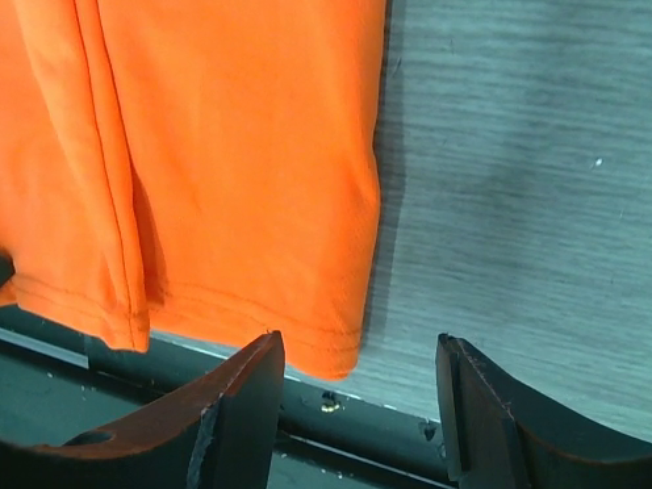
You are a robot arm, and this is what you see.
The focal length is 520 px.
how far ahead along the gripper direction is the orange t-shirt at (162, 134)
[centimetres] Answer in JSON.
=> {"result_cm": 7.8}
left shift needed to align gripper with the orange t-shirt? Answer in JSON.
=> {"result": true}
